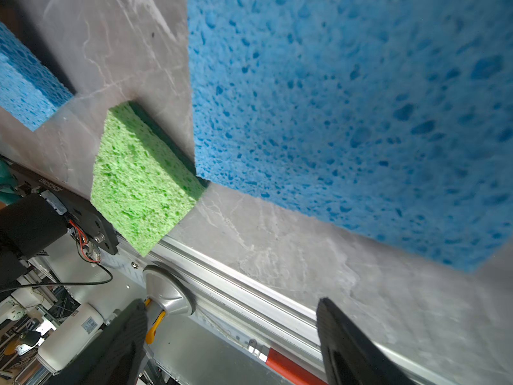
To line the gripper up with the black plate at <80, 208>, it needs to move 17 cm left.
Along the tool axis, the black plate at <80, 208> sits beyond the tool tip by 15 cm.
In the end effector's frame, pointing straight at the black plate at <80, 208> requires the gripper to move down.
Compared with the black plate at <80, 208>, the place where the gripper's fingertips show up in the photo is lower.
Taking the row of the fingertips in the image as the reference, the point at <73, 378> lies below it.
